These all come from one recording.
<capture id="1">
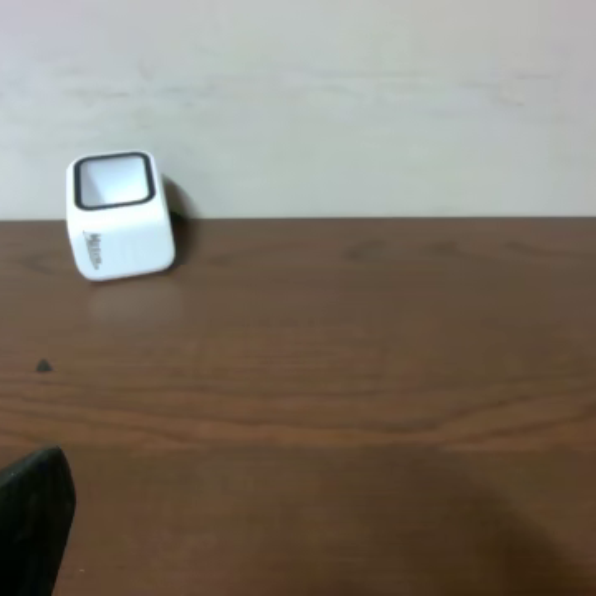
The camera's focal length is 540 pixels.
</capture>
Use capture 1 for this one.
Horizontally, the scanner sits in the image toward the left.
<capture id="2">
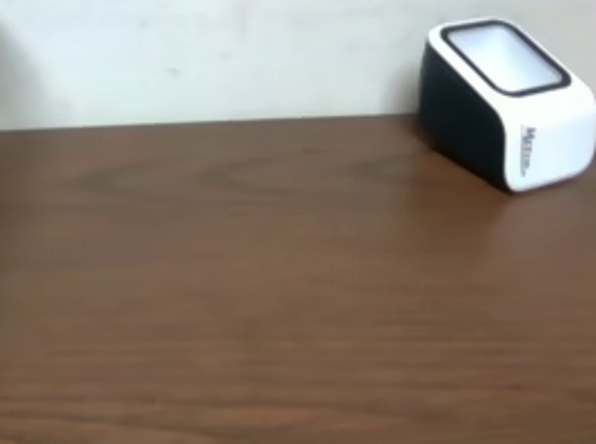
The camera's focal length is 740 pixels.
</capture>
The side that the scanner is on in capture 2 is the right.
